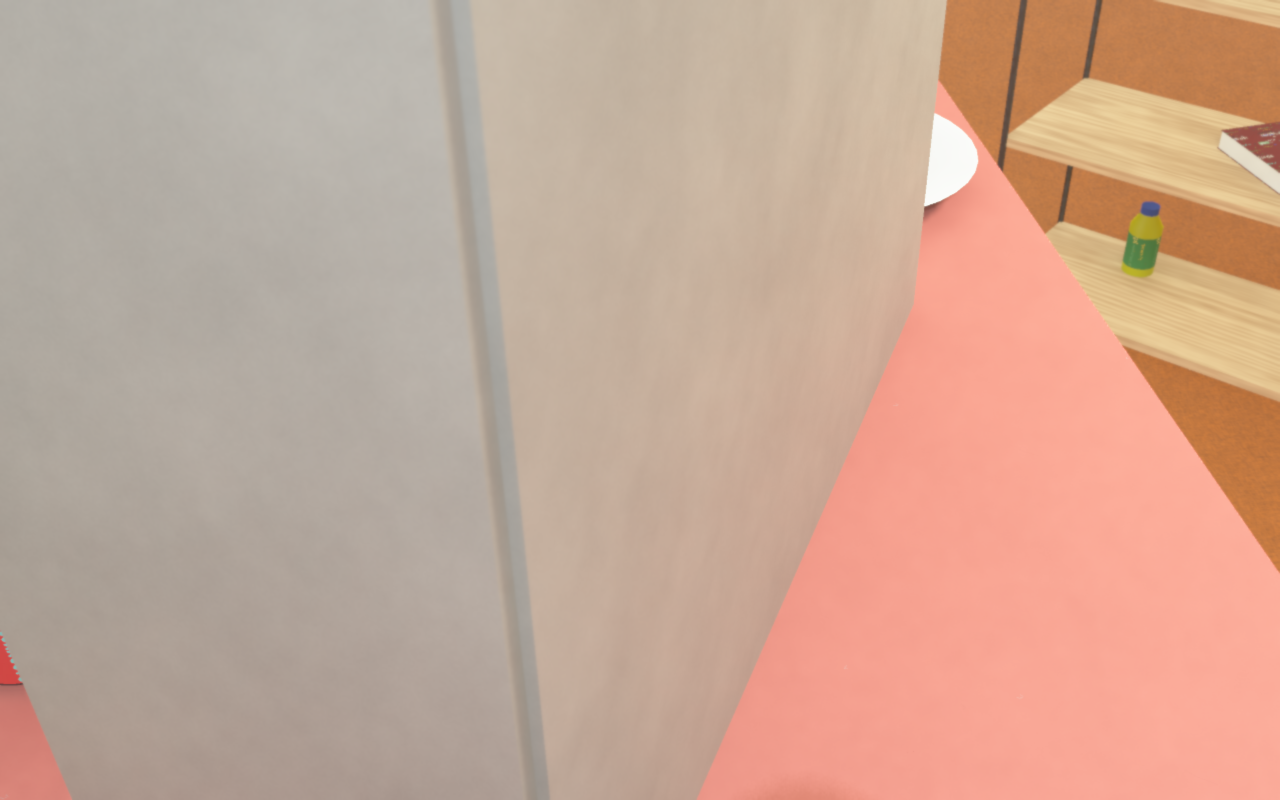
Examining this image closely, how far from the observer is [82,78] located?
0.249m

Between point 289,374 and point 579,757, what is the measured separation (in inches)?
5.27

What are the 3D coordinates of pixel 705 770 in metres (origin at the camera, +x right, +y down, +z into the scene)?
(0.023, 0.132, 0.491)

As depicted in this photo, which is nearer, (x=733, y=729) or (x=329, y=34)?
(x=329, y=34)

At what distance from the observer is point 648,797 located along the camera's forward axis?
0.423 m

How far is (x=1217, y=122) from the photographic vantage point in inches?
86.82

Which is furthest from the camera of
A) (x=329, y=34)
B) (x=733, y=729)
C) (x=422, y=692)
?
(x=733, y=729)

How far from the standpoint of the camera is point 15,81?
0.838ft

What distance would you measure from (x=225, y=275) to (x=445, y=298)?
4.8 cm

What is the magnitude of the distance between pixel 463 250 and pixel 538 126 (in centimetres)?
2.9

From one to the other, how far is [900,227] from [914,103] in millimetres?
61

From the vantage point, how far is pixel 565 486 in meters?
0.301

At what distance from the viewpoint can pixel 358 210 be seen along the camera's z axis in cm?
24.2

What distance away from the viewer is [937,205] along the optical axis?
2.733ft

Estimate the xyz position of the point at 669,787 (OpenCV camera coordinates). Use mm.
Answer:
(10, 125, 446)

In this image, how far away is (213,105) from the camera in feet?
0.789

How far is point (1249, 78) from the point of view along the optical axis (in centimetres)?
304.3

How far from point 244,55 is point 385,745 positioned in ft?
0.577

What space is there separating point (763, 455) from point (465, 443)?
8.86 inches

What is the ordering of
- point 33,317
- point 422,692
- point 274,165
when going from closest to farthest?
point 274,165 → point 33,317 → point 422,692

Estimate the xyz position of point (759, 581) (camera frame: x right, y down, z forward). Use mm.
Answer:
(44, 67, 513)

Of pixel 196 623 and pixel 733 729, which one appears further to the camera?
pixel 733 729

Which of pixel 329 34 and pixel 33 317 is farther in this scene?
pixel 33 317
